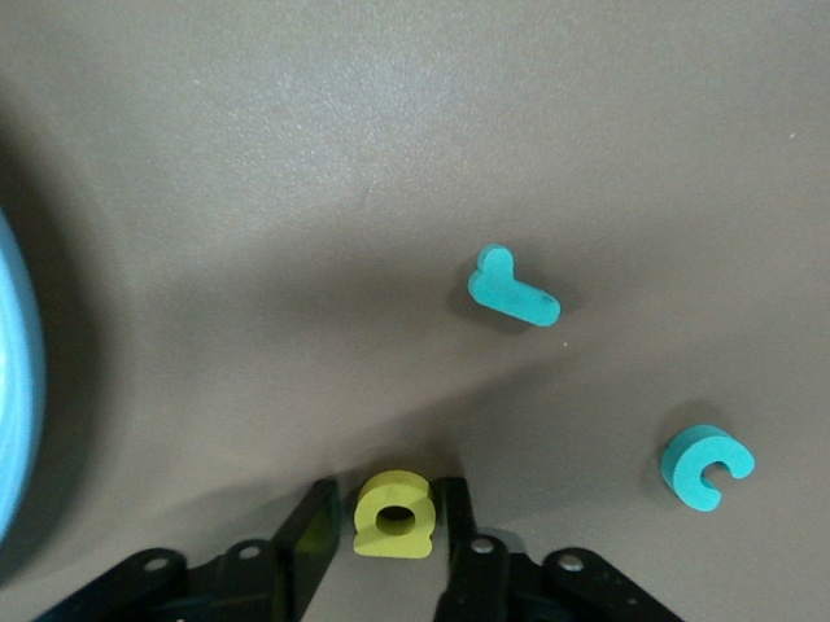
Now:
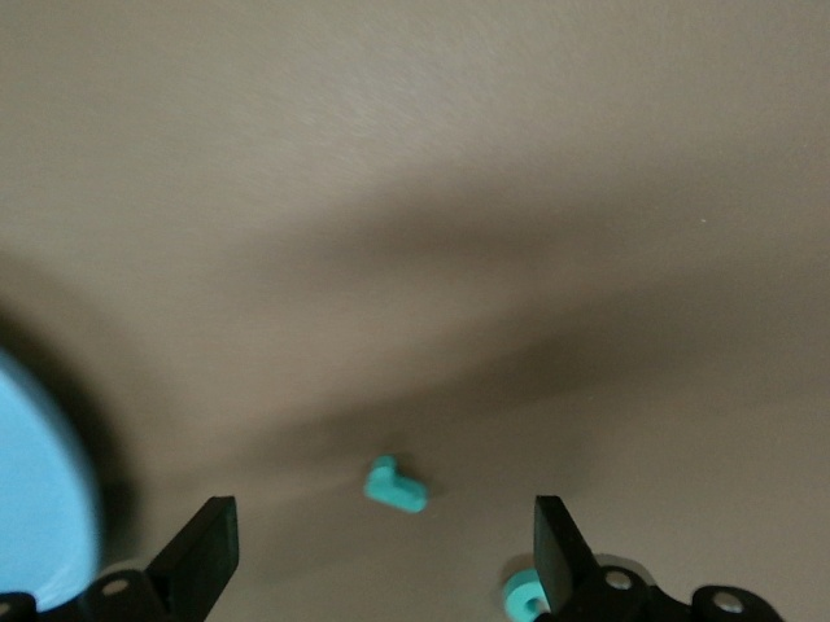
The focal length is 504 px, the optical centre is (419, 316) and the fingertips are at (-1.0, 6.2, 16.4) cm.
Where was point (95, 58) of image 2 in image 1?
out of view
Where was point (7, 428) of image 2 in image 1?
out of view
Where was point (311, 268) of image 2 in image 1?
out of view
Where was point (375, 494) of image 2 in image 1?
[489, 297]
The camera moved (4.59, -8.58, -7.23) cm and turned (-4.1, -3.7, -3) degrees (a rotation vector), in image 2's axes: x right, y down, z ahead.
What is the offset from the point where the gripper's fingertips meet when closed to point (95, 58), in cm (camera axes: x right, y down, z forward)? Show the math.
In image 1: out of view, so can't triangulate
Depth ≈ 16.9 cm
Right of the camera ≈ -11.0 cm
Down from the camera ≈ -8.8 cm
From the fingertips = (right, down, depth) - fingertips = (-11.0, -8.8, 16.9) - (-1.0, 6.2, 16.4) = (-10.0, -15.0, 0.5) cm
Would closing now pinch that exact spot? no
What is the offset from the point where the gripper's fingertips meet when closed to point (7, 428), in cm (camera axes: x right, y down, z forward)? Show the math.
In image 1: out of view, so can't triangulate
Depth ≈ 20.3 cm
Right of the camera ≈ -16.8 cm
Down from the camera ≈ 4.6 cm
From the fingertips = (right, down, depth) - fingertips = (-16.8, 4.6, 20.3) - (-1.0, 6.2, 16.4) = (-15.8, -1.6, 3.9) cm
Would closing now pinch that exact spot? no
